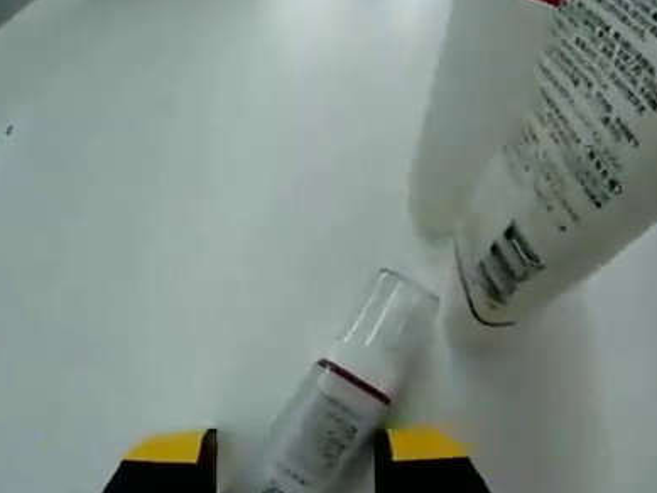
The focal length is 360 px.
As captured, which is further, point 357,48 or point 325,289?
point 357,48

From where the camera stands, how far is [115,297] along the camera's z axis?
0.144 meters

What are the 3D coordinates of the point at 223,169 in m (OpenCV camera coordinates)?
(-0.056, -0.042, 0.186)

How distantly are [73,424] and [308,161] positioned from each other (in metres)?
0.177

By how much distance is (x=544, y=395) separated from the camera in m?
0.130

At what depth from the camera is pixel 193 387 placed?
0.127 metres

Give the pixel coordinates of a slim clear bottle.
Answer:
[326,427]

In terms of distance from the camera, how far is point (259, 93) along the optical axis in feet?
0.734

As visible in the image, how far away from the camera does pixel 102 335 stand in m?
0.135

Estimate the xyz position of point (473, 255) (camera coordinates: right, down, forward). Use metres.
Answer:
(0.045, 0.002, 0.104)

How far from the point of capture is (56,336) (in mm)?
132

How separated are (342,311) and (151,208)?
0.112m

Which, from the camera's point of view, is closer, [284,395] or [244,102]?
[284,395]

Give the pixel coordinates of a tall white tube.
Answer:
(605, 80)

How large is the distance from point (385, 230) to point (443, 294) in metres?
0.041

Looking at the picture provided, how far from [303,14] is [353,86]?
0.145 metres

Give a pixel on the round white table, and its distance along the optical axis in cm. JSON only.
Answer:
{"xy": [98, 200], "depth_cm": 17.4}

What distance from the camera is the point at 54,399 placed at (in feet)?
0.381

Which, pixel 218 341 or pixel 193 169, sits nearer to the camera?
pixel 218 341

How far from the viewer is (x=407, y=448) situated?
86mm
